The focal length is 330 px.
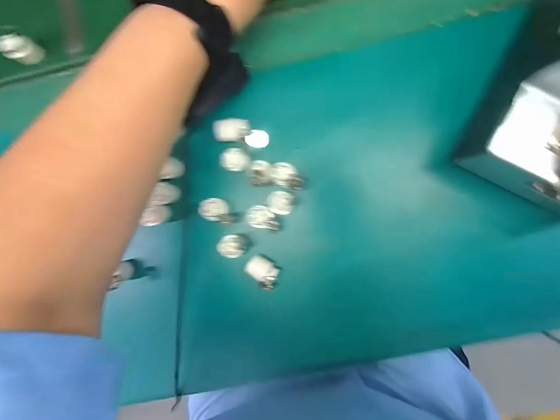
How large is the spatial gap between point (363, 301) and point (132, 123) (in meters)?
0.358

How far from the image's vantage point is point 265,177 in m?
0.299

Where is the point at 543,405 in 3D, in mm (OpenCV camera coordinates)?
(387, 287, 458)

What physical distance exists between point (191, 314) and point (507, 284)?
367mm

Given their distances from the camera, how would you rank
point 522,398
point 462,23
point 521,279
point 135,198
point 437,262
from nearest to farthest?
point 135,198
point 462,23
point 521,279
point 437,262
point 522,398

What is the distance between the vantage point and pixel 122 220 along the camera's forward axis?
0.756 ft

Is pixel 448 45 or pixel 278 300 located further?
pixel 278 300

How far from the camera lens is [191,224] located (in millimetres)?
356

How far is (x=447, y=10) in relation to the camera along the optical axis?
11.99 inches

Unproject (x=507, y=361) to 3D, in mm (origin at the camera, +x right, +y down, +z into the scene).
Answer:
(367, 245, 508)

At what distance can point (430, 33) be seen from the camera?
1.048ft

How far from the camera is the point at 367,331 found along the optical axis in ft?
1.431

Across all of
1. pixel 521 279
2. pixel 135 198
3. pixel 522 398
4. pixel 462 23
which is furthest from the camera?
pixel 522 398

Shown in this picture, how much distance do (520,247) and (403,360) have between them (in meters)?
0.200

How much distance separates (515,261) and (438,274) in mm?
88

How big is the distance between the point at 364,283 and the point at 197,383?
23.7 centimetres

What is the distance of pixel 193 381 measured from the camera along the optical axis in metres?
0.356

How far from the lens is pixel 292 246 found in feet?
1.424

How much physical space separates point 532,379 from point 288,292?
1.333ft

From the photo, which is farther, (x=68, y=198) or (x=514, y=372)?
(x=514, y=372)

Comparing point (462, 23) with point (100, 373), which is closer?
point (100, 373)

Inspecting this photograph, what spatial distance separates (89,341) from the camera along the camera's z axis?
19.7 centimetres

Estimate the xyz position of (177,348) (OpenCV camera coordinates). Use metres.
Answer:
(-0.107, 0.147, 0.355)
